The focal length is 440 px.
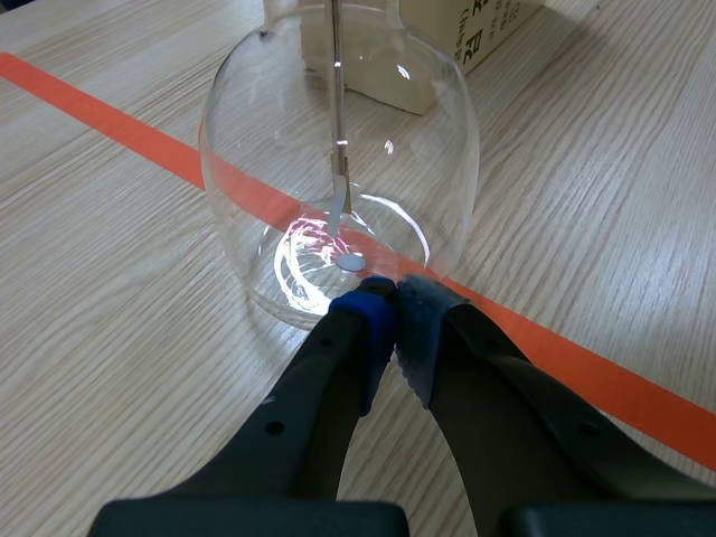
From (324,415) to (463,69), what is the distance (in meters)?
0.254

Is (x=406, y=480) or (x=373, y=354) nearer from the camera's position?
(x=373, y=354)

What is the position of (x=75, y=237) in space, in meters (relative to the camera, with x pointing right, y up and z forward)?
(-0.136, 0.019, 0.207)

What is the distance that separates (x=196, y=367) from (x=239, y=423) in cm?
3.0

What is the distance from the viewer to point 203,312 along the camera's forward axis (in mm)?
180

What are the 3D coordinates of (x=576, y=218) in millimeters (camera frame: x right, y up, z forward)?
(100, 28, 204)

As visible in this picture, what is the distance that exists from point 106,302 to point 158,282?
0.072 feet

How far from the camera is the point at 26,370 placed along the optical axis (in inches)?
6.59

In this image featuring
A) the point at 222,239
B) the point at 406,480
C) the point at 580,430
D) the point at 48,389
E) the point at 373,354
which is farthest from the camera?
the point at 222,239

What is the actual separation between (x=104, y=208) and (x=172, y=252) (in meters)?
0.051

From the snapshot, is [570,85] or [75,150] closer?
[75,150]

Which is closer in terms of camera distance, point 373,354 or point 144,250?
point 373,354

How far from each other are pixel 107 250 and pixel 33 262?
0.034 m

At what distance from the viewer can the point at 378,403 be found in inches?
6.14

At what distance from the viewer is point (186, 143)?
0.808 ft

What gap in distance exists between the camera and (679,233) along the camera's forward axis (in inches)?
7.77

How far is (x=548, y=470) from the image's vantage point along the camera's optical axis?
0.067 meters

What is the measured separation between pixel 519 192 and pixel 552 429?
169 mm

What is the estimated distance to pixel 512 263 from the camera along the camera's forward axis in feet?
0.625

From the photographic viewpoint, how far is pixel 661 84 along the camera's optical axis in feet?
0.870

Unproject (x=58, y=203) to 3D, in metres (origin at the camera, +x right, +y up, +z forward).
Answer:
(-0.154, 0.038, 0.221)

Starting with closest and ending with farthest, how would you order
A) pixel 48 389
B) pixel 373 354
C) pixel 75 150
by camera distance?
pixel 373 354 < pixel 48 389 < pixel 75 150

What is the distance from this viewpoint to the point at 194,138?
24.9cm
